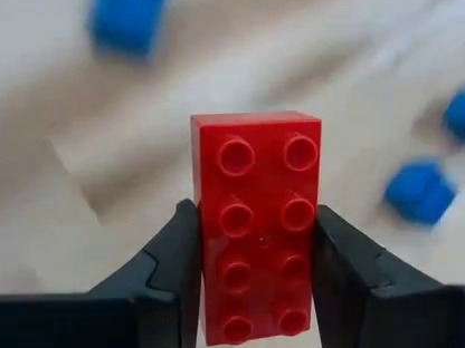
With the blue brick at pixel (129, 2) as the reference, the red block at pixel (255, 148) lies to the right in the picture.
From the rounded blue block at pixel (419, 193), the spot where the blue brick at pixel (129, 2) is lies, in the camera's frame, 17.6cm left, 10.1cm up and 5.2cm back.
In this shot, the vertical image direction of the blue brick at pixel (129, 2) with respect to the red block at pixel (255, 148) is up.
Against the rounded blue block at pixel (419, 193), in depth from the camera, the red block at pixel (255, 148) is closer.
